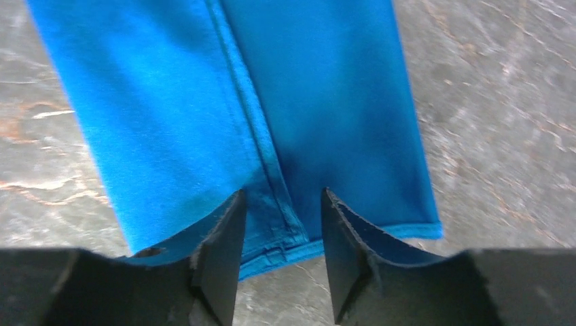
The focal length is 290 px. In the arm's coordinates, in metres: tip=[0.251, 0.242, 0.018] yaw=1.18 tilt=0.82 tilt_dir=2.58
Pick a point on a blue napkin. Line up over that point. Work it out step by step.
Blue napkin: at (234, 94)
Going straight down, the gripper lands at: (282, 195)
Offset right in the image ≈ -0.024 m
Offset up in the image ≈ 0.052 m
Image right, in the arm's axes = (cos(yaw), sin(yaw)) = (cos(1.18), sin(1.18)) = (0.381, 0.925)
Image up, in the arm's axes = (-sin(yaw), cos(yaw)) = (-0.925, 0.381)
Move = offset right × image right + offset up × image up = -0.024 × (0.381, 0.925) + 0.052 × (-0.925, 0.381) = (-0.057, -0.002) m
New position = tip + move = (0.251, 0.242) + (-0.057, -0.002) = (0.194, 0.240) m
Length of the move = √((-0.057)² + (-0.002)²) = 0.057 m
Lined up before the move (within 0.02 m)? 0.057 ≥ 0.02, so no
